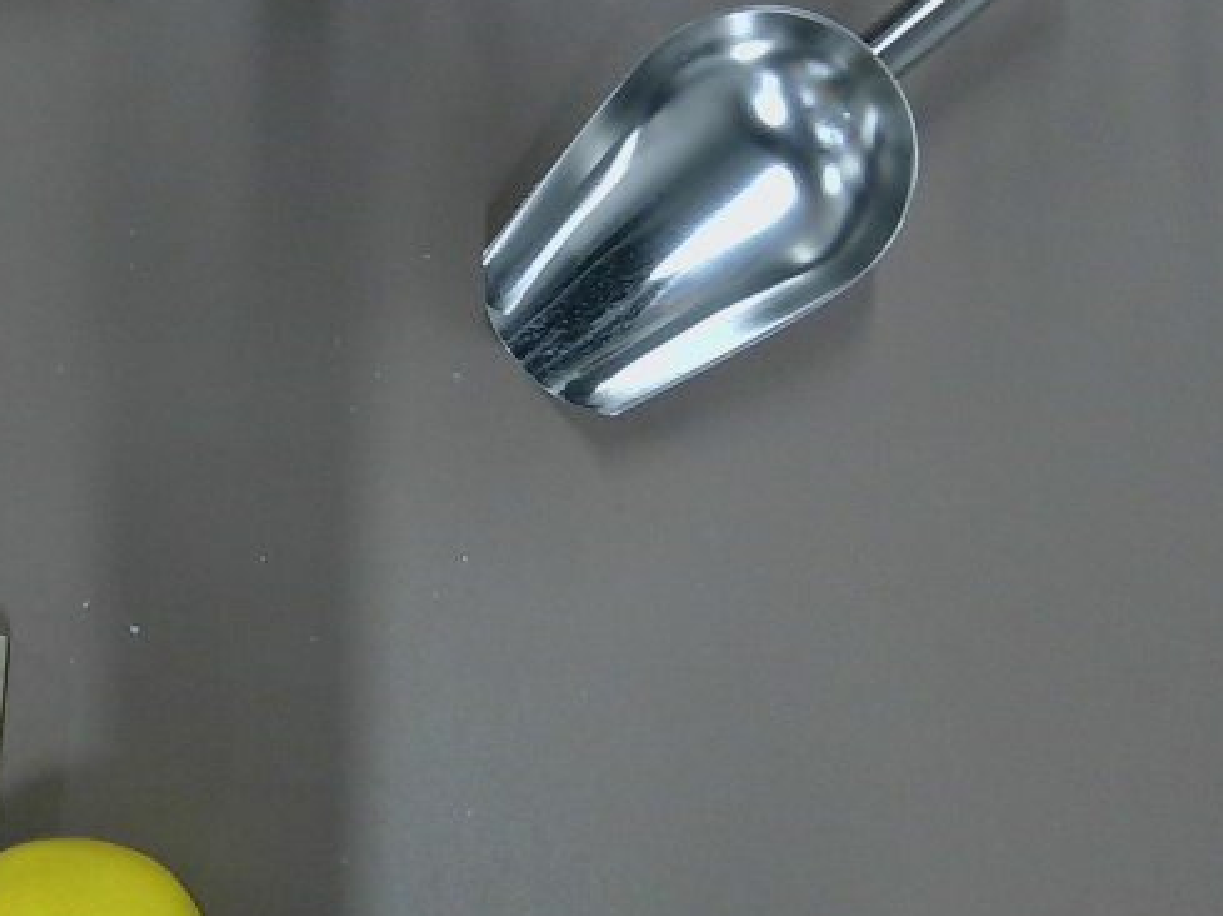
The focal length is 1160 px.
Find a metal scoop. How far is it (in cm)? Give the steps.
Position in the image: (731, 191)
Opposite edges: (719, 15), (911, 187)
Size in pixels = √((911 - 719)² + (187 - 15)²) = 258 px
Physical size ≈ 8.0 cm
Depth = focal length × physical size / size in pixels = 1160 × 8.0 / 258 = 36.0 cm
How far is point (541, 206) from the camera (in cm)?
37.9
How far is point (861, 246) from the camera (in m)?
0.362
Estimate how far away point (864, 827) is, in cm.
38.9
